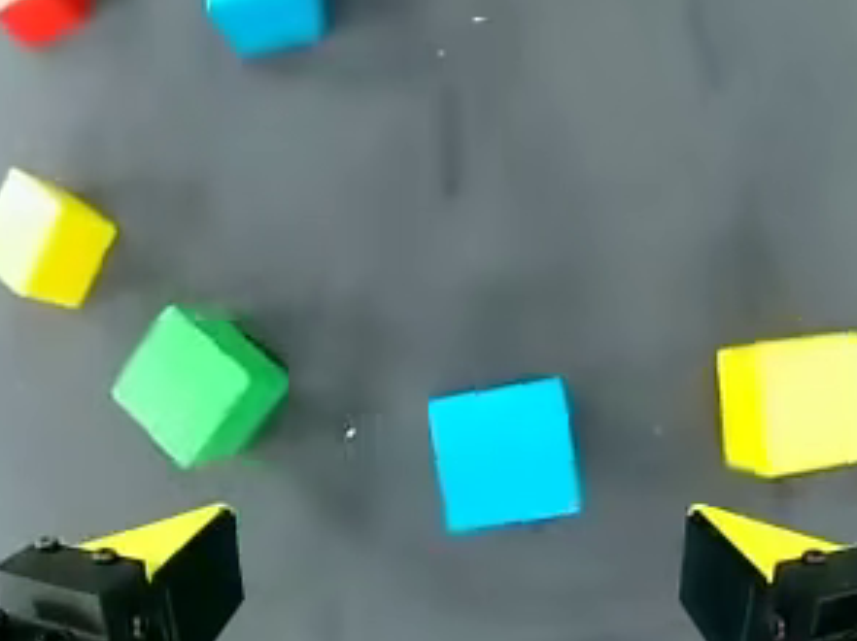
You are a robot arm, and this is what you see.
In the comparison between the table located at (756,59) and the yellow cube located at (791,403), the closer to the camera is the yellow cube.
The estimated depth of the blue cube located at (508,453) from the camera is 13 cm.
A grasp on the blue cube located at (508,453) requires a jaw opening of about 3 cm.
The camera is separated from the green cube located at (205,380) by 14 cm.
